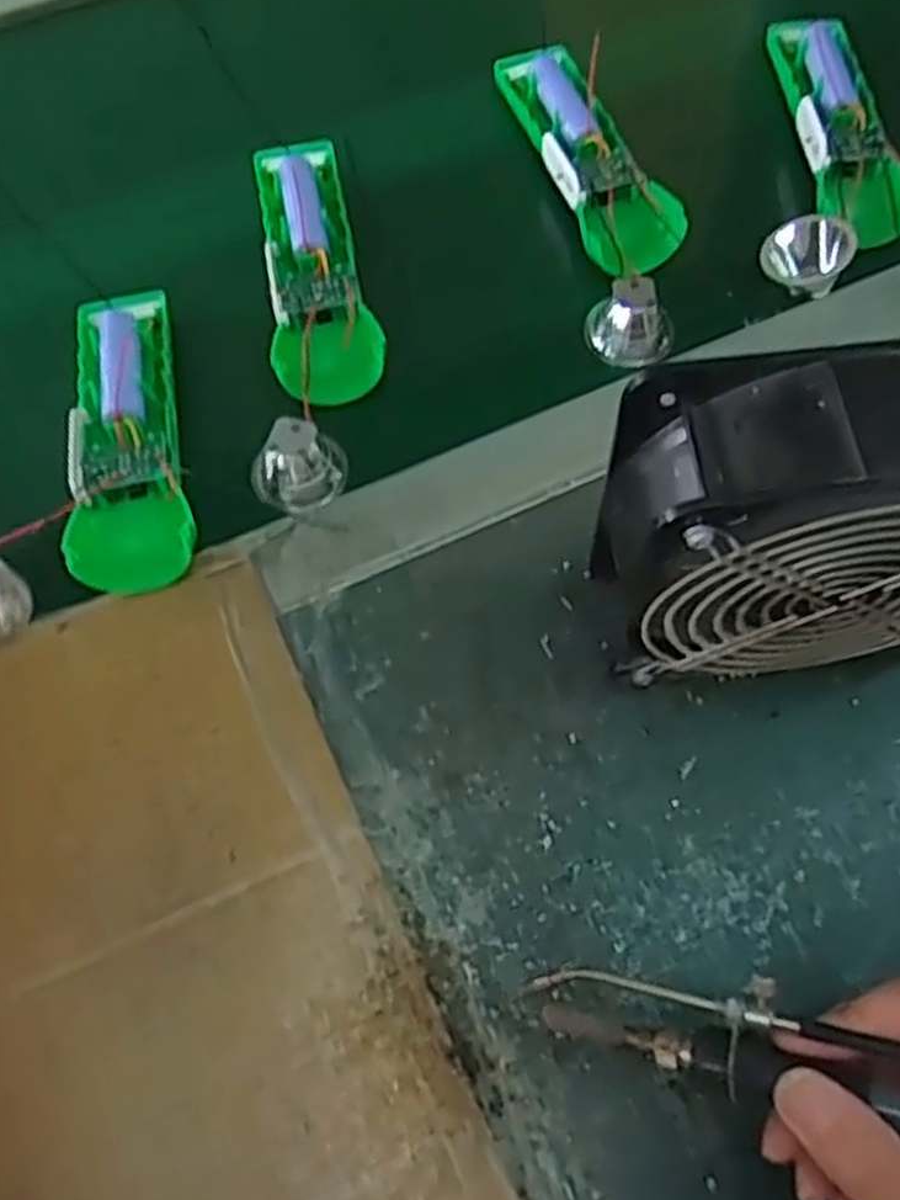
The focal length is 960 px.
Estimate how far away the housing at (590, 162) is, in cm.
50.4
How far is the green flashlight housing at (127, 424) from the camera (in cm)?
43.5
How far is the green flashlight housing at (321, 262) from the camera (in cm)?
48.7
